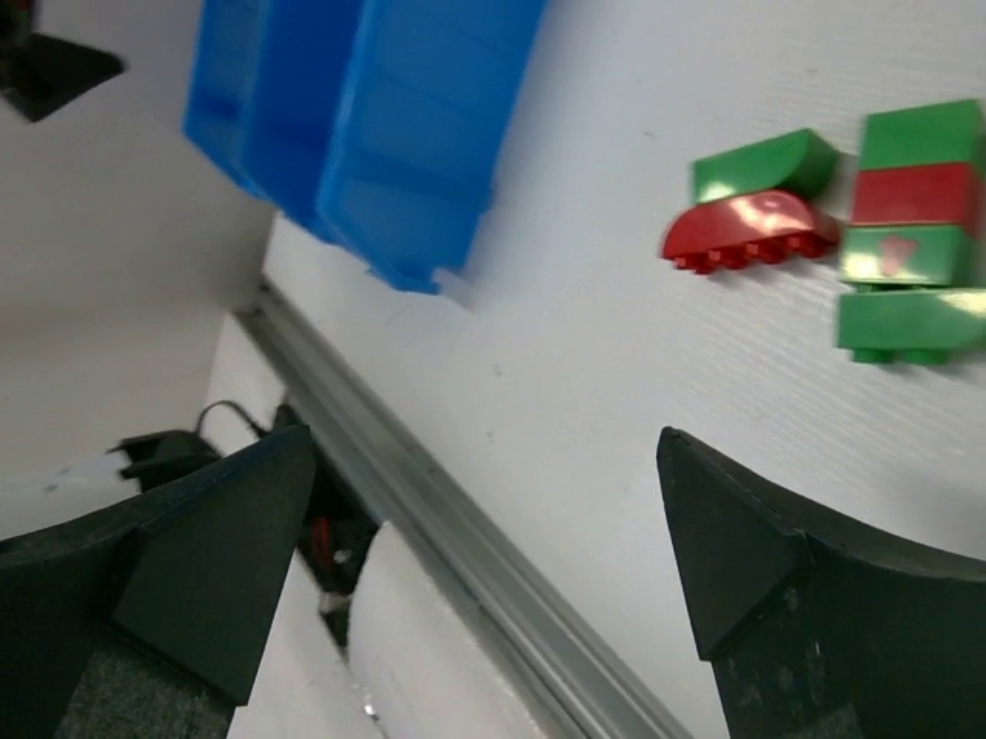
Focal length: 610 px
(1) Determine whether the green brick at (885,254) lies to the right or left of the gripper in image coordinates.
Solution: right
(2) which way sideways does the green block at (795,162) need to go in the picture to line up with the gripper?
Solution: left
